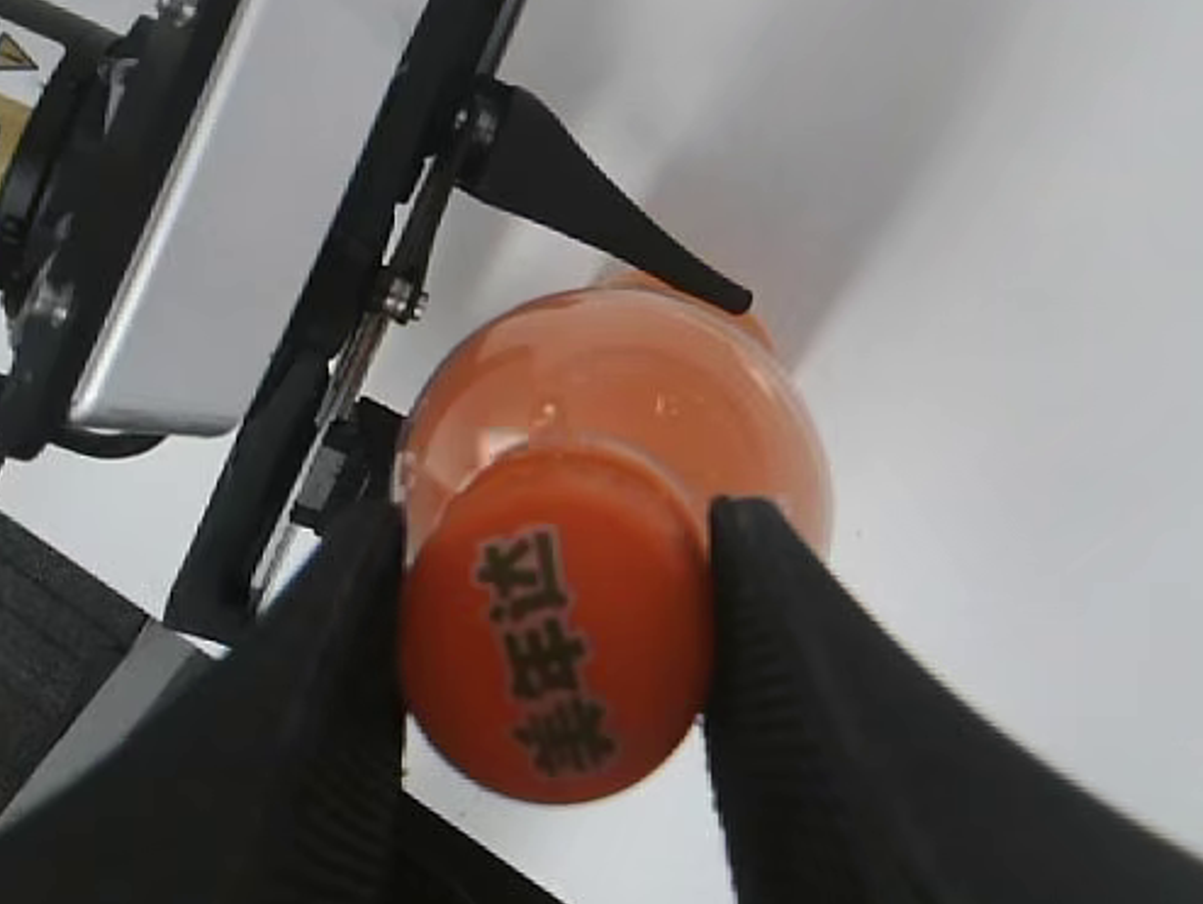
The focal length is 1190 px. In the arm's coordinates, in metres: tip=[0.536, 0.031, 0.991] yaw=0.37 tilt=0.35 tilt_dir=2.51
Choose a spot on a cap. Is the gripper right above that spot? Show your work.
Cap: at (556, 656)
Going straight down, the gripper lands at: (561, 593)
Offset right in the picture ~ 0.003 m
Offset up in the picture ~ 0.001 m
Picture right, in the arm's axes = (cos(yaw), sin(yaw)) = (cos(0.37), sin(0.37)) = (0.932, 0.362)
Picture up, in the arm's axes = (-sin(yaw), cos(yaw)) = (-0.362, 0.932)
Move = offset right * picture right + offset up * picture up = 0.003 * (0.932, 0.362) + 0.001 * (-0.362, 0.932) = (0.002, 0.002) m
New position = tip + move = (0.536, 0.031) + (0.002, 0.002) = (0.538, 0.033) m
Distance to move = sqrt(0.002**2 + 0.002**2) = 0.003 m
Lined up (within 0.02 m)? 0.003 < 0.02, so yes
